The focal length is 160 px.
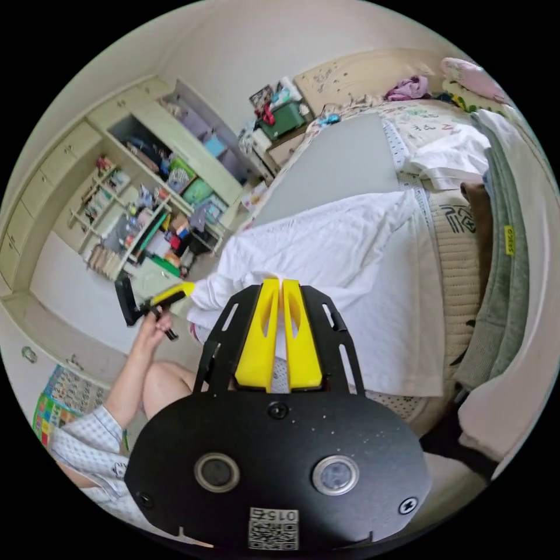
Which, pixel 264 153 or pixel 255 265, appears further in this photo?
pixel 264 153

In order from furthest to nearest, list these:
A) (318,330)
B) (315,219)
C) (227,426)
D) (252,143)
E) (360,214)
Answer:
(252,143) → (315,219) → (360,214) → (318,330) → (227,426)

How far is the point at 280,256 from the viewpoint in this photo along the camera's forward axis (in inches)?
17.26

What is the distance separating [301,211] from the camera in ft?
1.64

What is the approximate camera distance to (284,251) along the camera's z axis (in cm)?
43.9

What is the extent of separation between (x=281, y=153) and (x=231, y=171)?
1574 mm

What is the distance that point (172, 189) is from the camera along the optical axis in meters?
2.02

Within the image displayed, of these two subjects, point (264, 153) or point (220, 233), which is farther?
point (220, 233)

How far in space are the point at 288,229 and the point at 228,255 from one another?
281mm

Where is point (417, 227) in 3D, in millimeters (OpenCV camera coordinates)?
(279, -111, 250)

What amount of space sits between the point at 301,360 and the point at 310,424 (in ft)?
0.09

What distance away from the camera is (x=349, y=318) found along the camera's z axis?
259 mm

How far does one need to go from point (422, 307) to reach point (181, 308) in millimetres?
2790

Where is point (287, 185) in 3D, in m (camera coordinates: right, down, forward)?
(0.038, -0.459, 0.693)

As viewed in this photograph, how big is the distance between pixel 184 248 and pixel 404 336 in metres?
3.19

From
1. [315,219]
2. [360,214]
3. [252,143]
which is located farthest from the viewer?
[252,143]

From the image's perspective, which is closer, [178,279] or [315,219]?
[315,219]

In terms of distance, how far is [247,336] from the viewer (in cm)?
7.6

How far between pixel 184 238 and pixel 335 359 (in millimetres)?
2976

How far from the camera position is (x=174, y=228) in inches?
88.37

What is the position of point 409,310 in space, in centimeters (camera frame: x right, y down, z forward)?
(20.1, 4.3, 20.5)

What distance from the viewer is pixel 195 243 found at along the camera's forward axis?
8.107 feet

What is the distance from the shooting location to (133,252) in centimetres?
178.6
